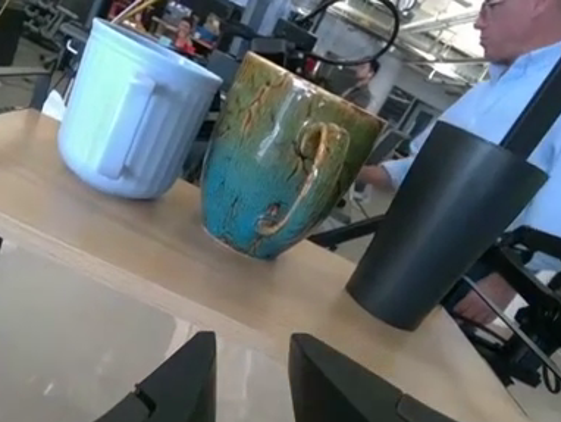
### How far should the jaws open to grab the mug near (143, 93)? Reply in plain English.
The mug near (143, 93) has a width of 7.9 cm.

### Tell me the distance between the camera and the mug near (143, 93). Reply in plain English.
Relative to the camera, the mug near (143, 93) sits at a depth of 26.1 cm.

